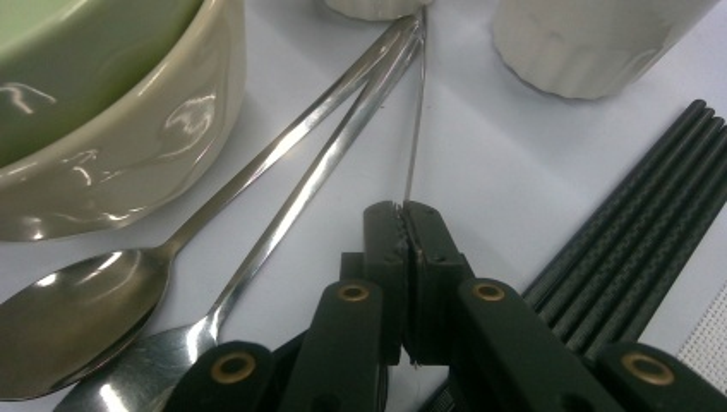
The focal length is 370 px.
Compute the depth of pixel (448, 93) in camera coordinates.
That's 0.147 m.
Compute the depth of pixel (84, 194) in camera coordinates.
That's 0.082 m.
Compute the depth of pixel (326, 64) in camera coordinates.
That's 0.152 m.
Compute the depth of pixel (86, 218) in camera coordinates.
That's 0.092 m.
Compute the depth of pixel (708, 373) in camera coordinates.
That's 0.110 m.
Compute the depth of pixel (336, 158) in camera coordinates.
That's 0.137 m.
